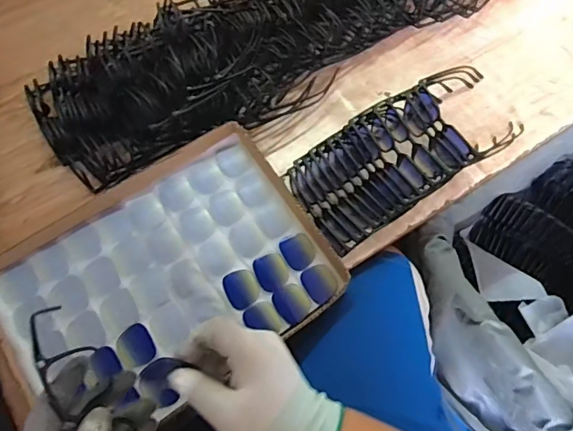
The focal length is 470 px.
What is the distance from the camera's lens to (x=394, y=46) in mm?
786

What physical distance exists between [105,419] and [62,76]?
54.1 cm

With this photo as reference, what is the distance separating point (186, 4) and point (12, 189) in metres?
0.382

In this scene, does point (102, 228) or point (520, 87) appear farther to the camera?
point (520, 87)

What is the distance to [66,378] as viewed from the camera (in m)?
0.396

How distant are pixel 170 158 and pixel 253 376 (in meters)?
0.387

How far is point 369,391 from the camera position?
21.51 inches

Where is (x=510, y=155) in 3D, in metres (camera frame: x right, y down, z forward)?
(0.345, -0.092, 0.709)

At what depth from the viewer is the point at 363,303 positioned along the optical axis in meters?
0.625

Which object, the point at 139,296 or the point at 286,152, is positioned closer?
the point at 139,296

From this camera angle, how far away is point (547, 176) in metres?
1.022

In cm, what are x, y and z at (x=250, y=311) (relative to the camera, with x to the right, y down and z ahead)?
(-4.6, 12.4, 61.5)

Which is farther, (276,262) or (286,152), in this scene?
(286,152)

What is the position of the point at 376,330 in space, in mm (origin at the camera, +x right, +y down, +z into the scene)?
(115, 147, 598)

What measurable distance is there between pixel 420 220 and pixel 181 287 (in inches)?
13.85

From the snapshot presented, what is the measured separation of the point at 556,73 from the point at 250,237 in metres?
0.577

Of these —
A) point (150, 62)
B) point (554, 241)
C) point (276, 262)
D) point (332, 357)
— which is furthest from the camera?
point (554, 241)

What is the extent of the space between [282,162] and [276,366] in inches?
15.62

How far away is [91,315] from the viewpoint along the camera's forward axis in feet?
2.029

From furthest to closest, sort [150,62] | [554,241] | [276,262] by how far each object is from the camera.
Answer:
[554,241] > [150,62] > [276,262]

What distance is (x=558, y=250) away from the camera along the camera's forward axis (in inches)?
36.33

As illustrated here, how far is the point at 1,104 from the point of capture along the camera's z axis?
2.474ft

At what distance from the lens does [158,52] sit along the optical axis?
2.283ft
